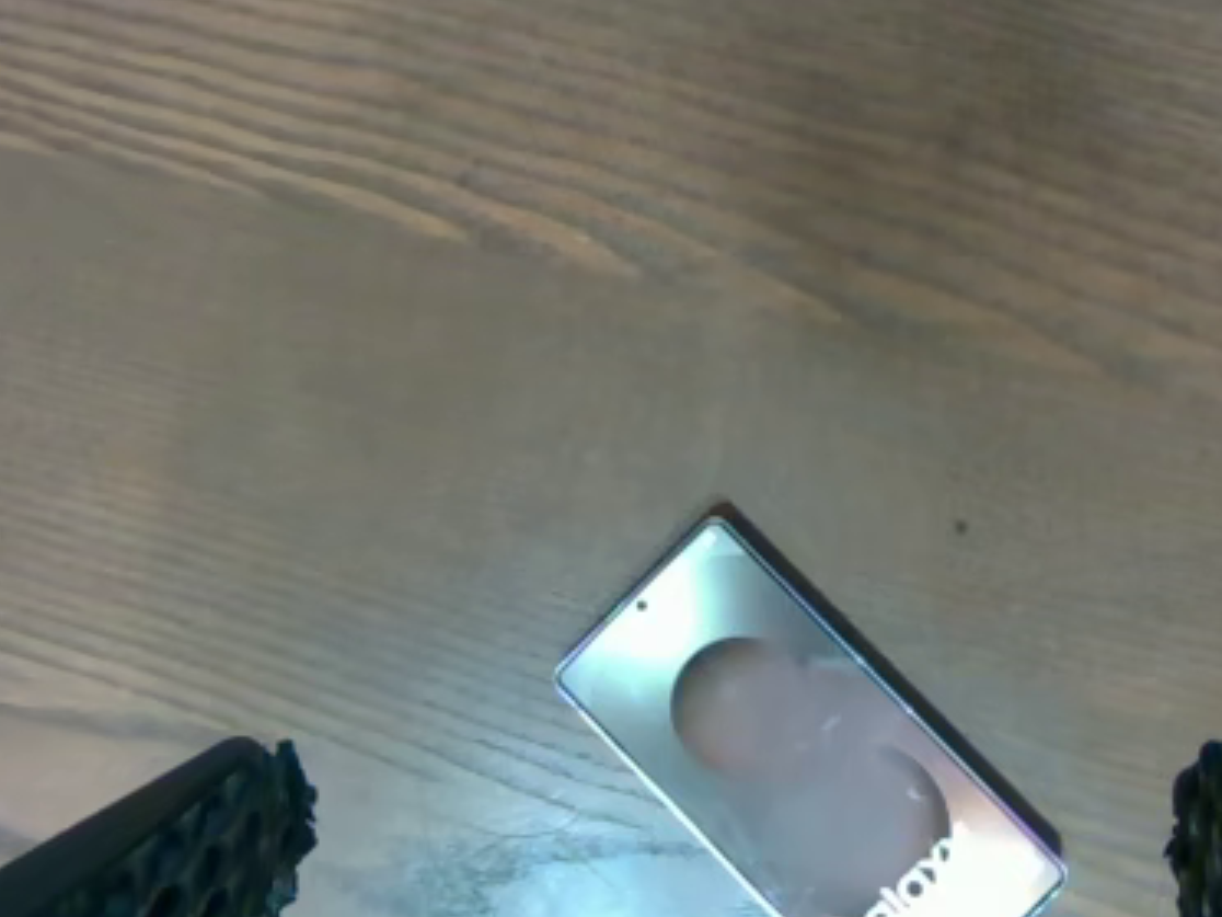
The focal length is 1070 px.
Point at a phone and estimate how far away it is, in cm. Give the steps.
Pixel: (891, 852)
Edges: (723, 861), (903, 684)
Span in pixels = sqrt((903 - 723)^2 + (861 - 684)^2) = 252 px
Actual span ≈ 8.3 cm
Distance from the camera = focal length * actual span / span in pixels = 1070 * 8.3 / 252 = 35.2 cm
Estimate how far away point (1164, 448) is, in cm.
35.9
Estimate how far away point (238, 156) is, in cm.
37.7
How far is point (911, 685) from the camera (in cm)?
35.4
